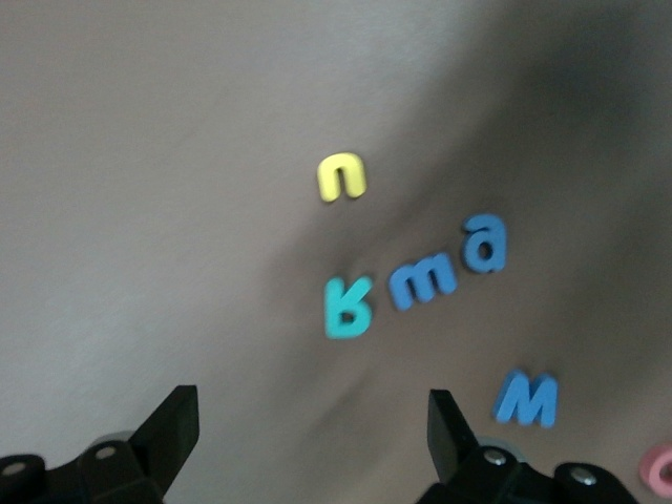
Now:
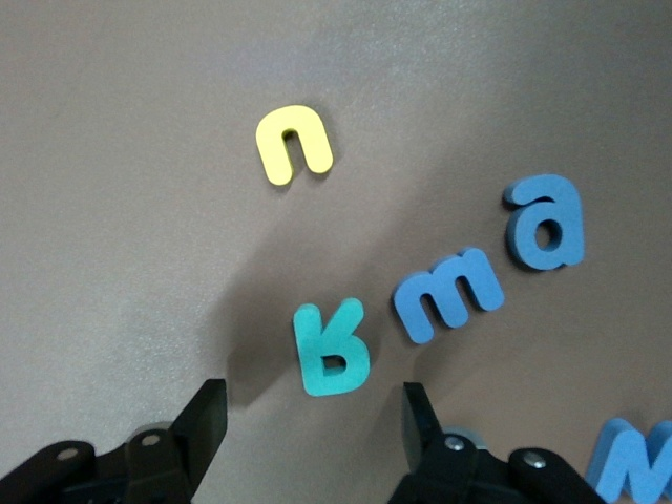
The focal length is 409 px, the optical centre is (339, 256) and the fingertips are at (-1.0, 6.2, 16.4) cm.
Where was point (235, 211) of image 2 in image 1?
[297, 212]
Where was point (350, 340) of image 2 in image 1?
[359, 304]
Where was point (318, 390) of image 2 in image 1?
[334, 334]
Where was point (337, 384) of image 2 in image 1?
[347, 331]
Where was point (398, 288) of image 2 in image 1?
[393, 273]
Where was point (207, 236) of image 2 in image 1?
[277, 225]
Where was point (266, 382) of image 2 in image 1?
[300, 325]
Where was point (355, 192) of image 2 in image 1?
[374, 211]
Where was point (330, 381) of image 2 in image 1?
[342, 329]
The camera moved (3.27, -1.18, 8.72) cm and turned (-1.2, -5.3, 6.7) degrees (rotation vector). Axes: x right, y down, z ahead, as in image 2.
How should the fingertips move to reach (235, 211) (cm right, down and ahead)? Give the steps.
Same point in image 1: (297, 212)
Lens distortion: small
Without the rotation = (297, 212) rotated by (1.2, 5.3, -6.7) degrees = (330, 207)
Disparity in x = 330 - 235 = 95 px
Pixels from centre = 330 - 339 = -9 px
Depth = (focal length · move right - pixels from centre · move ahead) / disparity = (409 · 3.27 - (-9) · 8.72) / 95 = (1337.43 - (-78.48)) / 95 = 1415.91 / 95 = 14.9 cm
Right of the camera = (x - centre x) · depth / focal length = (235 - 339) · 14.9 / 409 = -3.8 cm
Down from the camera = (y - centre y) · depth / focal length = (211 - 256) · 14.9 / 409 = -1.6 cm
Offset = (right, down, depth) - fingertips = (-3.8, -1.6, 14.9) - (-1.0, 6.2, 16.4) = (-2.8, -7.8, -1.5) cm
Between the fingers? no
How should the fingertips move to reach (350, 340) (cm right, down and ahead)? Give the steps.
Same point in image 1: (359, 304)
Lens distortion: small
Without the rotation = (359, 304) rotated by (1.2, 5.3, -6.7) degrees = (402, 291)
Disparity in x = 402 - 350 = 52 px
Pixels from centre = 402 - 339 = 63 px
Depth = (focal length · move right - pixels from centre · move ahead) / disparity = (409 · 3.27 - 63 · 8.72) / 52 = (1337.43 - 549.36) / 52 = 788.07 / 52 = 15.2 cm
Right of the camera = (x - centre x) · depth / focal length = (350 - 339) · 15.2 / 409 = 0.4 cm
Down from the camera = (y - centre y) · depth / focal length = (340 - 256) · 15.2 / 409 = 3.1 cm
Offset = (right, down, depth) - fingertips = (0.4, 3.1, 15.2) - (-1.0, 6.2, 16.4) = (1.4, -3.1, -1.2) cm
Between the fingers? no
